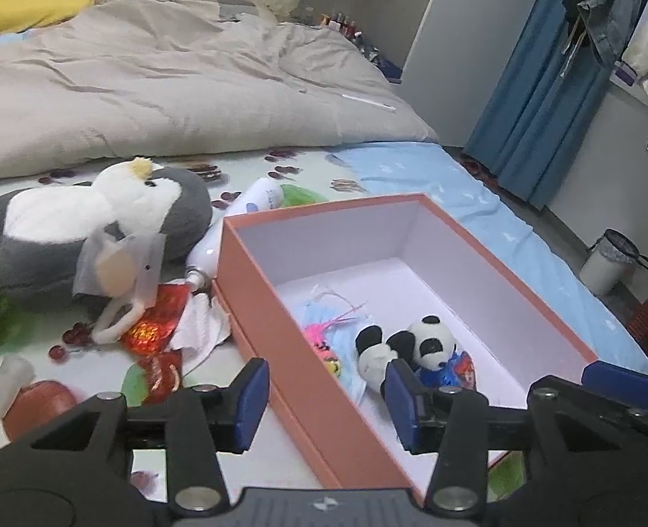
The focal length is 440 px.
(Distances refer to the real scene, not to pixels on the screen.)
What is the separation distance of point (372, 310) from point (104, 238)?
34.7 cm

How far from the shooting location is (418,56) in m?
1.934

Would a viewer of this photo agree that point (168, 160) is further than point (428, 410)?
Yes

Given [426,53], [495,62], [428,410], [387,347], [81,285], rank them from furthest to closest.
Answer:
[495,62], [426,53], [387,347], [81,285], [428,410]

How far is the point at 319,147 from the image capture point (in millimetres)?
899

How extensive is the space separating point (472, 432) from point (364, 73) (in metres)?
1.359

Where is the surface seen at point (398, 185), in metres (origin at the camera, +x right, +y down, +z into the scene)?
(0.151, -0.160, 0.871)

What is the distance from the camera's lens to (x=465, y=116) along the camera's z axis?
2413 millimetres

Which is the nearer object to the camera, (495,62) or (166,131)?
(166,131)

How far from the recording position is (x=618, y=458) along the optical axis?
0.060 meters

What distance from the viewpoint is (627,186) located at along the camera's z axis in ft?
6.274

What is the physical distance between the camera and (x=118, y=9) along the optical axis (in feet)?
3.127

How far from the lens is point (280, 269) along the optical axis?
1.800 feet

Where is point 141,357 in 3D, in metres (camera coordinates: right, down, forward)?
(-0.193, 0.098, 0.425)

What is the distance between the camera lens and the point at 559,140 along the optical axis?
2.095m

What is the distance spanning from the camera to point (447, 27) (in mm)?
1871

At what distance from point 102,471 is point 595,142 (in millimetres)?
2618

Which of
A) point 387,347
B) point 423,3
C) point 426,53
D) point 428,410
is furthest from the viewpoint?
point 426,53

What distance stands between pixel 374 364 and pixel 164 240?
26.5 centimetres

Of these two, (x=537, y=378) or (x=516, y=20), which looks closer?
(x=537, y=378)

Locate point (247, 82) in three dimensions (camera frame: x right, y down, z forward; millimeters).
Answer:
(-152, -361, 812)

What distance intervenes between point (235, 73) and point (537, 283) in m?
0.746

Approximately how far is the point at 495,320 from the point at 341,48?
3.781 ft
